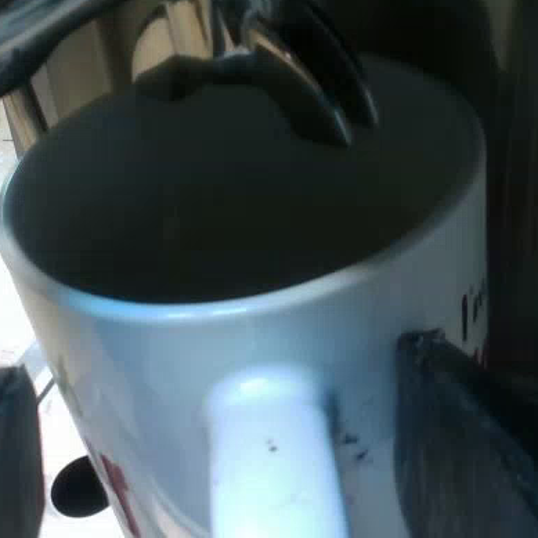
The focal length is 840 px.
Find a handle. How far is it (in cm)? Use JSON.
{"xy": [274, 468], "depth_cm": 10.3}
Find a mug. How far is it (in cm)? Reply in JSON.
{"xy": [244, 389], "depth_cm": 11.5}
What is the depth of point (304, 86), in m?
0.13
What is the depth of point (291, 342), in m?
0.11
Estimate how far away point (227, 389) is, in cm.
11.6
